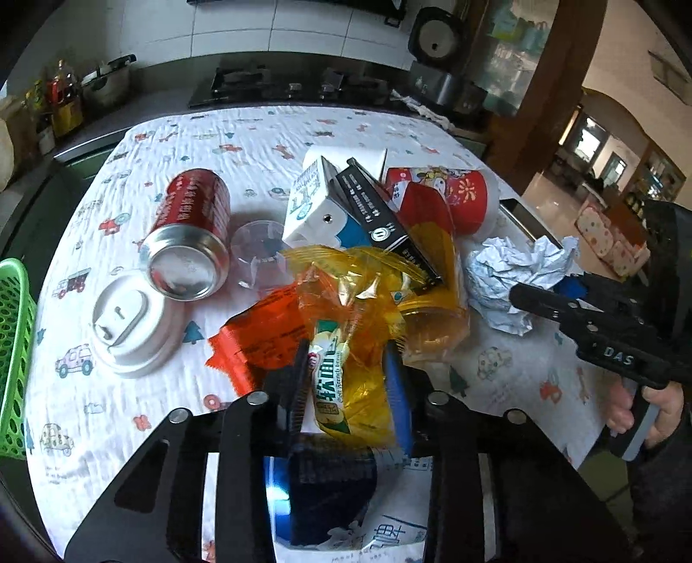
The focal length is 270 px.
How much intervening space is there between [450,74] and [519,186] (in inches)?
24.43

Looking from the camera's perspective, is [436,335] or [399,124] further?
[399,124]

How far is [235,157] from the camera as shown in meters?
0.325

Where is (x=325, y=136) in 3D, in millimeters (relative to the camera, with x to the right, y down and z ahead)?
(-41, -251, 419)

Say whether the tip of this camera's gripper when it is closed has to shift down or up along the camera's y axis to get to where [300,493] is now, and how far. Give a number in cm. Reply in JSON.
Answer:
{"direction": "down", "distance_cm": 4.5}

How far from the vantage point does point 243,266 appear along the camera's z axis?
0.165 m

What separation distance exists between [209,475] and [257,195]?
0.269m

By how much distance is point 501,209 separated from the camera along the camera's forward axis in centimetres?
38.9

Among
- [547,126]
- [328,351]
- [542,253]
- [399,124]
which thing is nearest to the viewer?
[328,351]

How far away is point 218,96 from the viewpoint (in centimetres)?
56.8

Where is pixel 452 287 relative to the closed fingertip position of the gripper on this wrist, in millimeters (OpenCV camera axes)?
(65, -30, 28)

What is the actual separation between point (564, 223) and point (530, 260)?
12.732 feet

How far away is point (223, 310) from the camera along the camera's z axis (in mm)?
186

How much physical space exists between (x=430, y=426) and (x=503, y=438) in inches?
0.90

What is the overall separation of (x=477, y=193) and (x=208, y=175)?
258 millimetres

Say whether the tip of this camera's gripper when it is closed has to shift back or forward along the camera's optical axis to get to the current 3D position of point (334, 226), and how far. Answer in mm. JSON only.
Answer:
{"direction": "forward", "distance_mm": 27}

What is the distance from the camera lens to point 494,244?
0.578 ft

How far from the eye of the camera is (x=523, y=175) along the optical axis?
960 millimetres

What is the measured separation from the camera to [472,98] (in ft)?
2.530

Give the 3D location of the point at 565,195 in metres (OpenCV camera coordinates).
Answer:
(3.581, -1.379, 3.154)

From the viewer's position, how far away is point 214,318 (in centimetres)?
18.0

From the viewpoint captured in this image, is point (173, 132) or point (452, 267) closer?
point (452, 267)

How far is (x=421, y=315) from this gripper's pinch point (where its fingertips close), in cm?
5.2

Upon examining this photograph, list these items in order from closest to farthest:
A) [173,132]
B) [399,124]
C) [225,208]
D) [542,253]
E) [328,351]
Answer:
[328,351] → [542,253] → [225,208] → [173,132] → [399,124]

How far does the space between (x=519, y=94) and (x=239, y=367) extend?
131.1 cm

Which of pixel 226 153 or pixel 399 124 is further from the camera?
pixel 399 124

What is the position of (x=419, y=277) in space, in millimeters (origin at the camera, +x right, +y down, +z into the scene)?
(37, -1, 137)
